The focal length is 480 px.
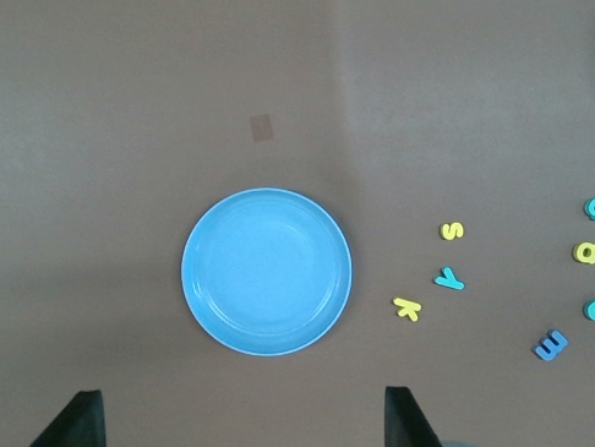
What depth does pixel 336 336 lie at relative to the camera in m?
0.58

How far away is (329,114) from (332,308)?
0.23m

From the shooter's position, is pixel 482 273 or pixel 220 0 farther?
pixel 482 273

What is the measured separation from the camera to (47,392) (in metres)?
0.57

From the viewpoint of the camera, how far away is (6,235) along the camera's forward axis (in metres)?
0.56

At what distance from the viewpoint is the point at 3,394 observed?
0.57m

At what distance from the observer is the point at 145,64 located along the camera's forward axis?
547 mm

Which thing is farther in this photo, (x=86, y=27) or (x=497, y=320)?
(x=497, y=320)

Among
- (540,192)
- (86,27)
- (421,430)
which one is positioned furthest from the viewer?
(540,192)

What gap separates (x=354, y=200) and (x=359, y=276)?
92 millimetres

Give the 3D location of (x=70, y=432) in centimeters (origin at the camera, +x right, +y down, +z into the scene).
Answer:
(-6.0, 5.6, 12.3)

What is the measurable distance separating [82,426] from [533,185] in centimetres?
57.1

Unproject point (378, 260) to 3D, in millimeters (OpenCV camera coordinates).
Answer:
(97, 44, 577)

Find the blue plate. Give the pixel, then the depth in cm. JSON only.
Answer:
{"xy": [267, 273], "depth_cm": 56.7}

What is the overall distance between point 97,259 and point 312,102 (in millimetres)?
319

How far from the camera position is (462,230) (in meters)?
0.58

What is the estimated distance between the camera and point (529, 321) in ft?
1.94

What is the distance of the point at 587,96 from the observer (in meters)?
0.57
